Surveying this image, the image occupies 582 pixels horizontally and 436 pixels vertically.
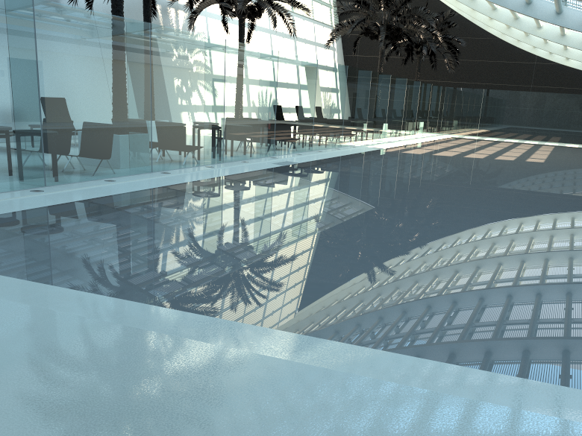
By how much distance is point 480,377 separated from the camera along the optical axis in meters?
3.95

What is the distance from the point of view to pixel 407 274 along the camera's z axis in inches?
253

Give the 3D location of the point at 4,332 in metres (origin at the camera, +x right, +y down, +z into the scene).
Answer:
(-1.85, 0.74, 4.18)

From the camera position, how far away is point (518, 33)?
32626mm

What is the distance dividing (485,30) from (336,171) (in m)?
27.6

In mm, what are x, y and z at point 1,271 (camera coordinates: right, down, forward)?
(-2526, 473, 5722)

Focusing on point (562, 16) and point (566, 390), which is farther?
point (562, 16)

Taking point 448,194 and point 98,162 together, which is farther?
point 448,194

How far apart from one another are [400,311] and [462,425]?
6.67 ft

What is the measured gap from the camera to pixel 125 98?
12.0 m

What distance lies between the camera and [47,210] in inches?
341

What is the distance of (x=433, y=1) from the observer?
133 feet

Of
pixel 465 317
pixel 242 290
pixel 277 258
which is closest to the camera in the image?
pixel 465 317

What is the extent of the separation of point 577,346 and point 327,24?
3817 centimetres

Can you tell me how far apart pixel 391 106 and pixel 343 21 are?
4097mm

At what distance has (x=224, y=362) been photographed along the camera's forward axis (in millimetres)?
3876

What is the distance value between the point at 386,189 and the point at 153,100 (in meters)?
4.72

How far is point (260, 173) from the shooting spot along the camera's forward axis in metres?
14.4

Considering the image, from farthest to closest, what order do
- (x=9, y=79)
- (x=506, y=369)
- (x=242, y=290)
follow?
(x=9, y=79), (x=242, y=290), (x=506, y=369)

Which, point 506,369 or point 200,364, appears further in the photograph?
point 506,369

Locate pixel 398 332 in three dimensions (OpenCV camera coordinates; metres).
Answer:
(0.80, 0.84, 4.73)

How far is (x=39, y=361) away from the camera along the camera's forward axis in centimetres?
375

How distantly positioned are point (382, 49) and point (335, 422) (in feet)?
88.7
